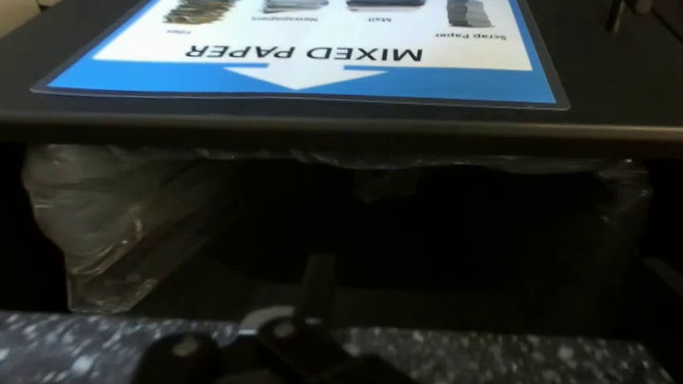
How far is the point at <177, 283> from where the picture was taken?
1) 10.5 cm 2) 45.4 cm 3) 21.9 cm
2) 45.4 cm
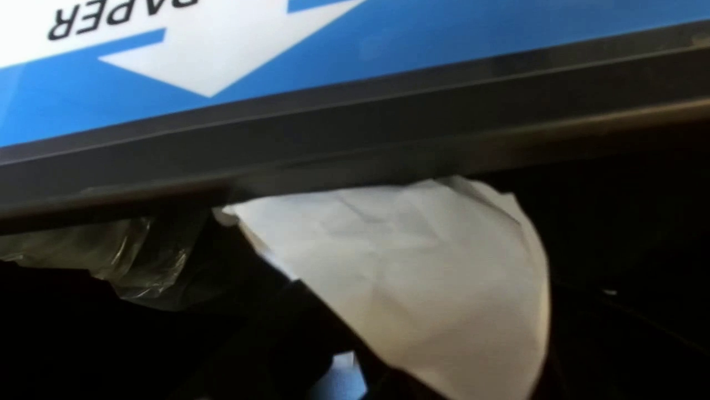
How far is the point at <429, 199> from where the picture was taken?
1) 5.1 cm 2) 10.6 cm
2) 10.6 cm
